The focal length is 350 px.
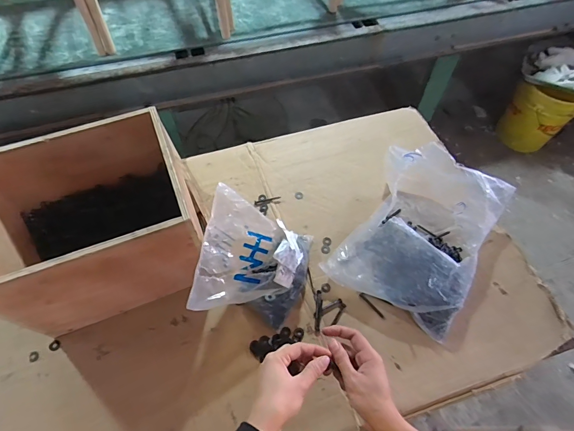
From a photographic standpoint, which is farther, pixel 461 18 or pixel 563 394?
pixel 461 18

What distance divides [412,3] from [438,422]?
69.02 inches

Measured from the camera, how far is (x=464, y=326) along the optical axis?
0.660m

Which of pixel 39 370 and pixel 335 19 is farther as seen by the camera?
pixel 335 19

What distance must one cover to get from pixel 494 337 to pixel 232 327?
48.7 cm

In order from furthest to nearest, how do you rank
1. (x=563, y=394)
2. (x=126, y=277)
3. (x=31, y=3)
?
(x=31, y=3), (x=563, y=394), (x=126, y=277)

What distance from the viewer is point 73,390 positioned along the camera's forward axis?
0.623 meters

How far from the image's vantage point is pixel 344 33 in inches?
56.96

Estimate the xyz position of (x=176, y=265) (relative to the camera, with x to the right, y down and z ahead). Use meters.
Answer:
(-0.192, 0.086, 0.610)

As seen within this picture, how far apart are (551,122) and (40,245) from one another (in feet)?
6.906

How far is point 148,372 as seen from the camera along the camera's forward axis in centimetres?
63.4

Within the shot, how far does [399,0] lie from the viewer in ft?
5.332

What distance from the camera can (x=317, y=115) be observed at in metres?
2.198

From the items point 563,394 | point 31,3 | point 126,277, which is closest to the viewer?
point 126,277

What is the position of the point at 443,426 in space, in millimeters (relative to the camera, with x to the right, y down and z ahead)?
(547, 737, 1232)

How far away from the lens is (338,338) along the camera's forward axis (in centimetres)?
51.7

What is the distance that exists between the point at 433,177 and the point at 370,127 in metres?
0.267

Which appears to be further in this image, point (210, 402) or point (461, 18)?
point (461, 18)

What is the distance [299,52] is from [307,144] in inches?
28.87

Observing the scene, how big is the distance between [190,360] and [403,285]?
0.414 meters

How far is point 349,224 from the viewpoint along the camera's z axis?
778mm

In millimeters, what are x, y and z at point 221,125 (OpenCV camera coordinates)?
(-370, -509, 1988)

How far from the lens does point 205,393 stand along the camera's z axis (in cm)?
60.5
